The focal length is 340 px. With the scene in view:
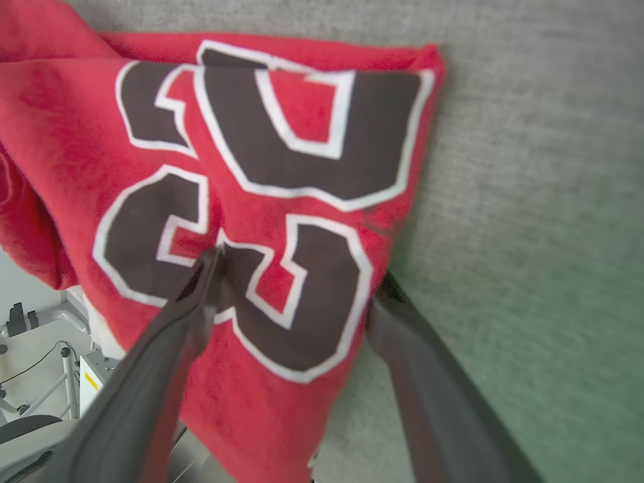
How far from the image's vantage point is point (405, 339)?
7.5 centimetres

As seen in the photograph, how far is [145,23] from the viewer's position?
0.103 m

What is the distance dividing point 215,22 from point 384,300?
0.288 ft

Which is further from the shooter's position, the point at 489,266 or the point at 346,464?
the point at 346,464

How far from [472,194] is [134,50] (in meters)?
0.110

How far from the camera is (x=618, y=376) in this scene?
67mm

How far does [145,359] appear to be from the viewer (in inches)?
2.58

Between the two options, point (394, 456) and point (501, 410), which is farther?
point (394, 456)

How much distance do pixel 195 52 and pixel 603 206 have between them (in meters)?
0.101

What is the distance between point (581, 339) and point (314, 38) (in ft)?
0.277

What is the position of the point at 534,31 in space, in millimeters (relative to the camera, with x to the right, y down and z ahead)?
(36, -35, 59)

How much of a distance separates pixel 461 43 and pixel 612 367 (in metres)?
0.067

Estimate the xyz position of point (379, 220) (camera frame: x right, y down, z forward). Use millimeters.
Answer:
(12, -5, 76)

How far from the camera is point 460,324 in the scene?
0.262 ft

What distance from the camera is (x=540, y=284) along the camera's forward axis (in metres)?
0.069

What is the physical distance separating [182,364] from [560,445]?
86mm

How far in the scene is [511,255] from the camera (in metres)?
0.070

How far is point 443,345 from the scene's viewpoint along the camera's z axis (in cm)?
7.5

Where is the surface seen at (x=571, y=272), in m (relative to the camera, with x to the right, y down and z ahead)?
(0.046, 0.006, 0.066)

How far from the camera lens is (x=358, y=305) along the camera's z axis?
0.084 meters

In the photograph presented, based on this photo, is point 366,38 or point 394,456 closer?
point 366,38
